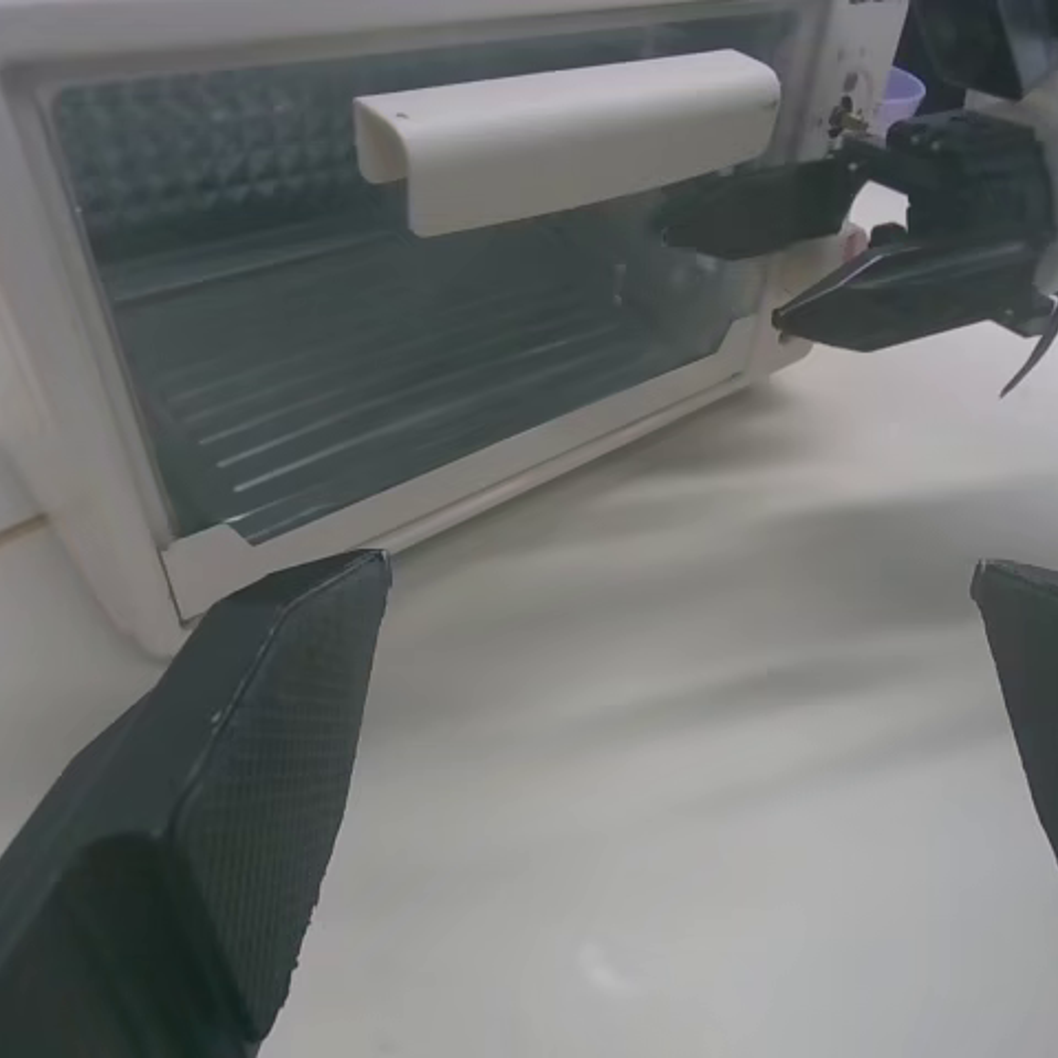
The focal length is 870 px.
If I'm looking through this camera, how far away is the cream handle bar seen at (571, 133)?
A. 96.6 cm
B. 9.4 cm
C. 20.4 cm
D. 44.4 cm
C.
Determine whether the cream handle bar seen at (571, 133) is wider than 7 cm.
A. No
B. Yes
A.
